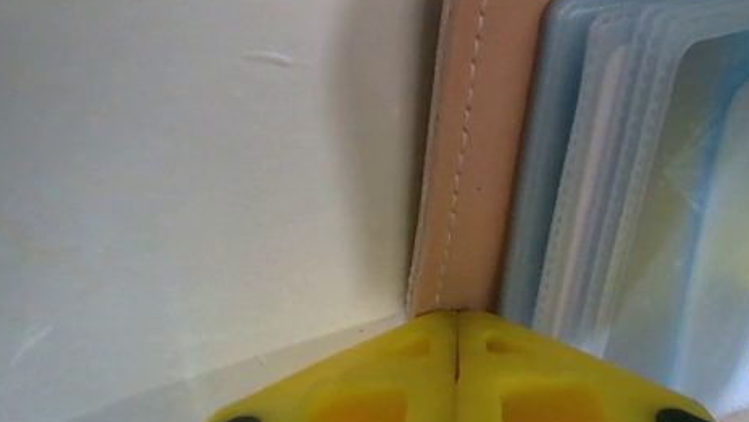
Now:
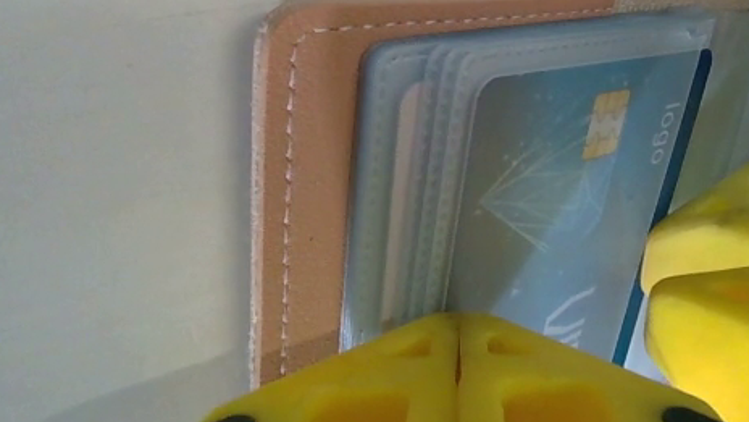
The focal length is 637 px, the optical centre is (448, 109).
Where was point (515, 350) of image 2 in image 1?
on the gripper
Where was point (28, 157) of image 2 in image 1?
[342, 73]
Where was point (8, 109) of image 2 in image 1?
[337, 28]
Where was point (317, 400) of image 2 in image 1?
on the gripper
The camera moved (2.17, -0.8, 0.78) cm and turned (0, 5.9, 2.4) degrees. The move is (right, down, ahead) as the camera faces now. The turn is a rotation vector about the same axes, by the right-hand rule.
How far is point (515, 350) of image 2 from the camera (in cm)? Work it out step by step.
In image 1: it moves with the camera, so can't triangulate
Depth by eye ≈ 8.0 cm
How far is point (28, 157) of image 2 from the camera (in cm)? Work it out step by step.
In image 1: (342, 73)
Lens distortion: small
With the camera's turn undone = (342, 73) rotated by (0, -5.9, -2.4) degrees = (272, 78)
Disparity in x = 272 − 28 = 244 px
Pixels from centre = 272 − 448 = -176 px
Depth = (focal length × move right − pixels from centre × move ahead) ÷ disparity = (637 × 2.17 − (-176) × 0.78) ÷ 244 = (1382.29 − (-137.28)) ÷ 244 = 1519.57 ÷ 244 = 6.2 cm
